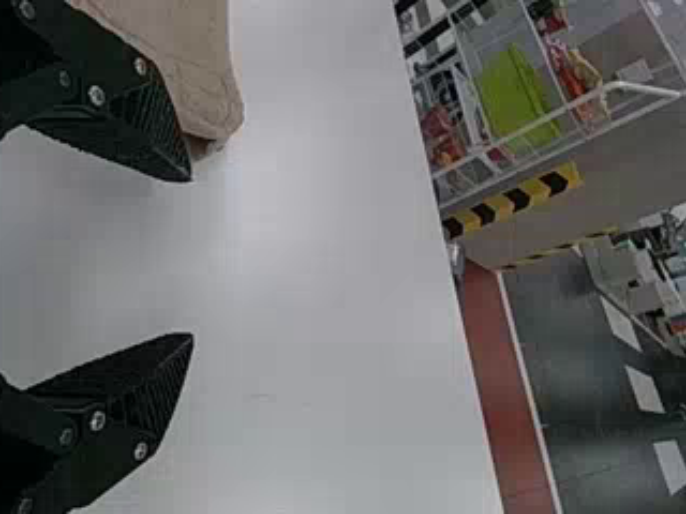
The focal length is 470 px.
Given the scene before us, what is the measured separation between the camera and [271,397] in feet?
0.991

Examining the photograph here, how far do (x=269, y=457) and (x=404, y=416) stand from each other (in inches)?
6.09

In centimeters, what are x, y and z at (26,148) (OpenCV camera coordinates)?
(-16.1, -5.5, 24.1)

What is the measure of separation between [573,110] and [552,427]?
7.627 feet

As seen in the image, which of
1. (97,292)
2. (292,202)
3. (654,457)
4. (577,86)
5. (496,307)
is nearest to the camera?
(97,292)

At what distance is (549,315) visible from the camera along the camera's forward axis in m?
4.004

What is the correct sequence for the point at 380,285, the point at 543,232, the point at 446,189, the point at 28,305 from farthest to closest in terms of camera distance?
1. the point at 543,232
2. the point at 446,189
3. the point at 380,285
4. the point at 28,305

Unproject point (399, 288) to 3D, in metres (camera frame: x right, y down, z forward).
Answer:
(0.059, 0.032, 0.475)

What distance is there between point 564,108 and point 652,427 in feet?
19.070

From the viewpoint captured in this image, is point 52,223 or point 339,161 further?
point 339,161

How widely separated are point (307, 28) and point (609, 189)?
227.0cm

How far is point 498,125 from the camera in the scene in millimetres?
1731

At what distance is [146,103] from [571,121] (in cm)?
175.3

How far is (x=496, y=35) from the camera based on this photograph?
2.208 meters

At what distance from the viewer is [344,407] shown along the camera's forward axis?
349mm

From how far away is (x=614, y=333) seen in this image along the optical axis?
597.9 centimetres

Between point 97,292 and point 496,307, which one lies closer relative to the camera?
point 97,292

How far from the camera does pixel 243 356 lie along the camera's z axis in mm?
297

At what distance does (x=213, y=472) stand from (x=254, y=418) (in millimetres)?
40

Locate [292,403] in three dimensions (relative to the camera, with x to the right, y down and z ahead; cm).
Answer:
(-3.3, 9.8, 31.3)

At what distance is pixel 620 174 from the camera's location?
2.189 meters

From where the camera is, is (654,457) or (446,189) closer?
(446,189)

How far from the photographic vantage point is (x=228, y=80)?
34.2 cm
